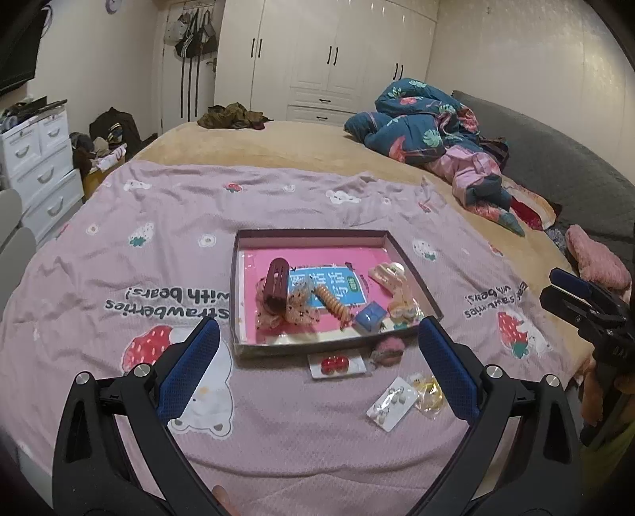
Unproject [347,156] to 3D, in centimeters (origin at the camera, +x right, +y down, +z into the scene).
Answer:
(13.4, -43.5, 103.3)

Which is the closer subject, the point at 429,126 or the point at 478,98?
the point at 429,126

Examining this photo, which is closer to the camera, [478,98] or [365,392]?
[365,392]

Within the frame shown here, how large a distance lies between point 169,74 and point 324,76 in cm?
200.7

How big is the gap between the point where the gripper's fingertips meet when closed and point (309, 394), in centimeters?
17.8

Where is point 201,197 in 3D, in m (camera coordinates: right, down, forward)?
(-0.277, -0.133, 0.529)

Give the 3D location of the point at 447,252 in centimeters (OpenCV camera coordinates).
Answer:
(30.0, -0.2, 50.6)

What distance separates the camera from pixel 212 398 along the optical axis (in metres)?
0.222

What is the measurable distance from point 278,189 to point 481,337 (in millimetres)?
570

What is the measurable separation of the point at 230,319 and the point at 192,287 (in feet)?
0.348

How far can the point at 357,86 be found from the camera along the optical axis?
223.7 centimetres

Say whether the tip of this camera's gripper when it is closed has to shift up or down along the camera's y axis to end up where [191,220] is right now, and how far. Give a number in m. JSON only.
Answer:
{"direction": "up", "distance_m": 0.102}

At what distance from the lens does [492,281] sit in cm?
46.0

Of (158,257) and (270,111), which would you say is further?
(270,111)

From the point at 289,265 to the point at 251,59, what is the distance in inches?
100.27

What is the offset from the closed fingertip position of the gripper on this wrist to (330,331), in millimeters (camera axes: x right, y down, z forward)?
(19, 75, 201)

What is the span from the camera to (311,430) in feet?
0.706

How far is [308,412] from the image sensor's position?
23.2 centimetres

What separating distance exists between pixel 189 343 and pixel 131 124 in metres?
2.430

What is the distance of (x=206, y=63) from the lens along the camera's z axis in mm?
2112

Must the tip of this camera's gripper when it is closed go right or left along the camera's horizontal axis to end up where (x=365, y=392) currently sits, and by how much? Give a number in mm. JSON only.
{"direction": "right", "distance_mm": 59}

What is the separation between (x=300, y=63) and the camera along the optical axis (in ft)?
6.493

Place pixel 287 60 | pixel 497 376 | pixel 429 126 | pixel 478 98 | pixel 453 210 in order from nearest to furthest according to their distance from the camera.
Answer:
pixel 497 376
pixel 453 210
pixel 429 126
pixel 478 98
pixel 287 60

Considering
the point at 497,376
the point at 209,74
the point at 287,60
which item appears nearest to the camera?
the point at 497,376

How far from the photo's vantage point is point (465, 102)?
5.260ft

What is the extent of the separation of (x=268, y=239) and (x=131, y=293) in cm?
26.3

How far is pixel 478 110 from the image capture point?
1.492m
